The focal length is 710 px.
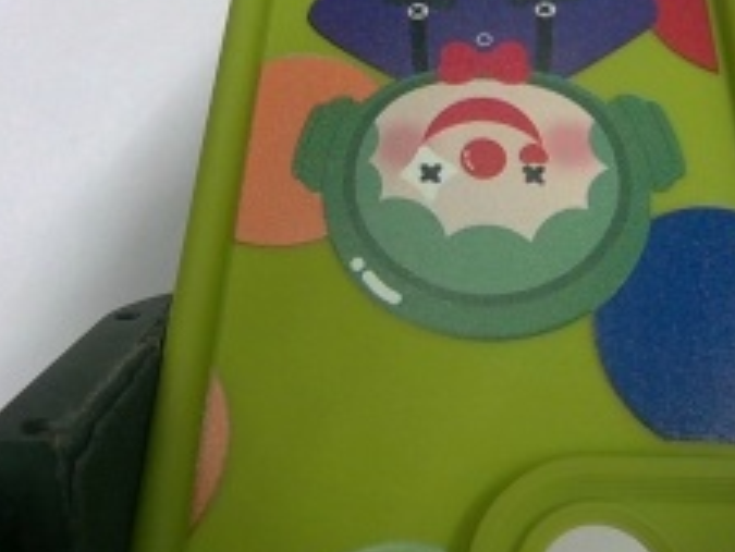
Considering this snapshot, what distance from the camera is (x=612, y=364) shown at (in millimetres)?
73

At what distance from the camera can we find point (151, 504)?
7.0 cm

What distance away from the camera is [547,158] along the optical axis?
81mm

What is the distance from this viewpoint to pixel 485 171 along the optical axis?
0.267 feet

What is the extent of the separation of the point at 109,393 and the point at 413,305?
31 mm

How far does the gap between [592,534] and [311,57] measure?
2.53 inches

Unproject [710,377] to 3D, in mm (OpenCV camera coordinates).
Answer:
(36, 10, 71)

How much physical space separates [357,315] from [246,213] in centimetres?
1.8

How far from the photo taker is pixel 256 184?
8.4cm

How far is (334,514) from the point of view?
0.069m

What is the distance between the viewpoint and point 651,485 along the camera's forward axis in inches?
2.60

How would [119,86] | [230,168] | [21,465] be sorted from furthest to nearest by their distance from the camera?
[119,86] → [230,168] → [21,465]

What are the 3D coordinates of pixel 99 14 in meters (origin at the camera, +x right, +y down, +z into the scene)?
(-0.079, -0.077, 0.214)

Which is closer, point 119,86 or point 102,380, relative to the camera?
point 102,380

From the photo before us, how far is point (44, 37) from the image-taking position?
0.211m

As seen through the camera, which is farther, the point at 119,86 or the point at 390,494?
the point at 119,86

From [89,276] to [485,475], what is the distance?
0.142 metres

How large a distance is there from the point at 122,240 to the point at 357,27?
11.7 cm

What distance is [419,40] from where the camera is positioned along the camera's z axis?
0.295ft

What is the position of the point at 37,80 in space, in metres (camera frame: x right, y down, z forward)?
(-0.093, -0.055, 0.206)

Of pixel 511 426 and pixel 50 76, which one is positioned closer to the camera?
pixel 511 426

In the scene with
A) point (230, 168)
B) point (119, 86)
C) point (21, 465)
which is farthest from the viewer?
point (119, 86)

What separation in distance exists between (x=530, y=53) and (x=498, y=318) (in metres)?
0.035
